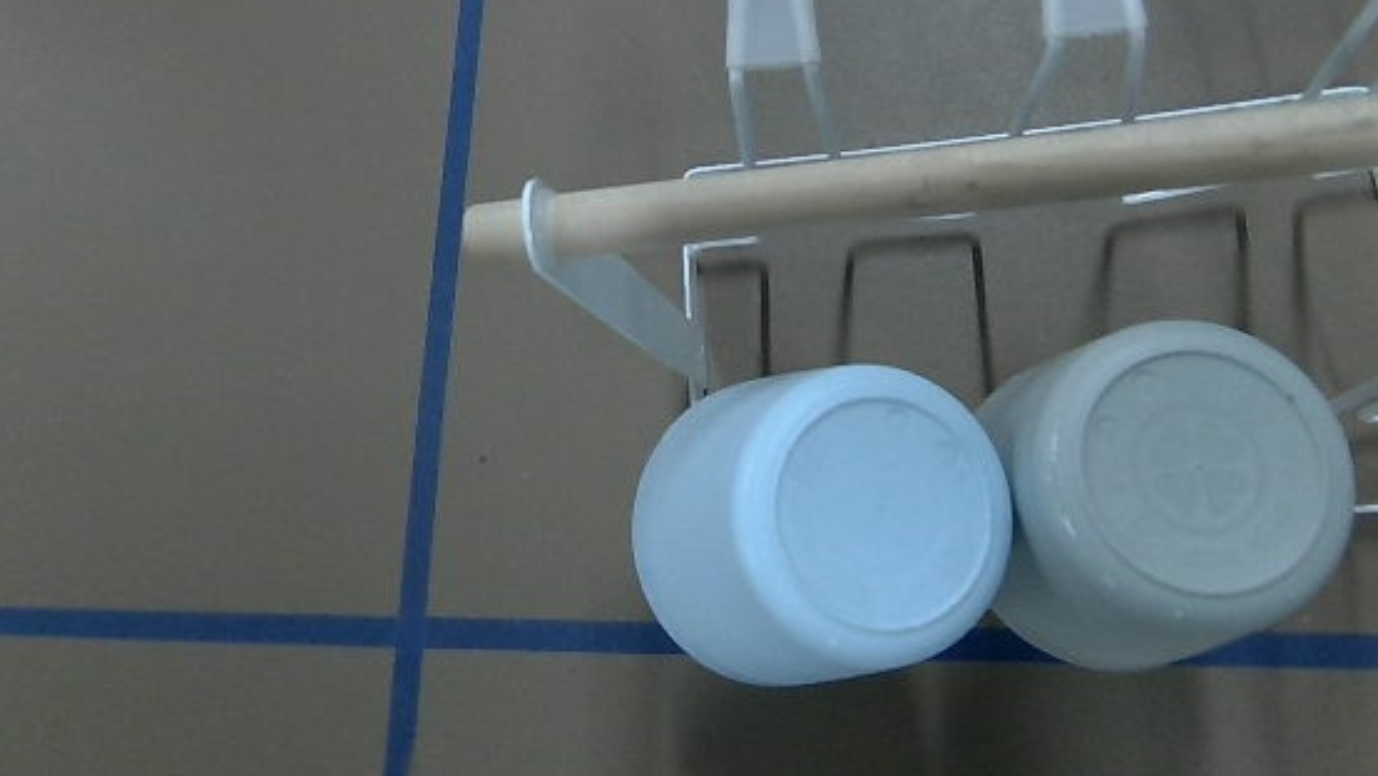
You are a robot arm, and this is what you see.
1. is a 14 cm opening between the fingers wide enough for the light blue cup seen at (819, 526)? Reply YES or NO.
YES
2. Is the gripper opening of 11 cm too narrow to fit around the grey cup seen at (1172, 493)? Reply YES or NO.
NO
3. which direction does the grey cup seen at (1172, 493) need to be dragged to reach the light blue cup seen at (819, 526), right or left?
Left
4. Toward the grey cup seen at (1172, 493) in the image: is the rack seen at (993, 185) moved up or down?
Down
5. Moving the light blue cup seen at (819, 526) toward the rack seen at (993, 185): up or down, as seen in the picture?
Up
